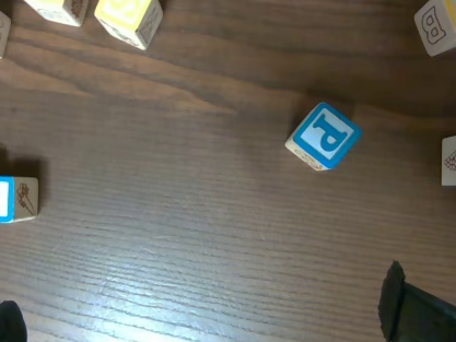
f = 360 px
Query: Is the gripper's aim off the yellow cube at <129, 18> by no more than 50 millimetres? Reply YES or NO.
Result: NO.
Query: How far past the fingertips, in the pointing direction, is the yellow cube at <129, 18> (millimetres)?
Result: 172
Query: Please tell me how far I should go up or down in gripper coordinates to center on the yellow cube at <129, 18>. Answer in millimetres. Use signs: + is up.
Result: 80
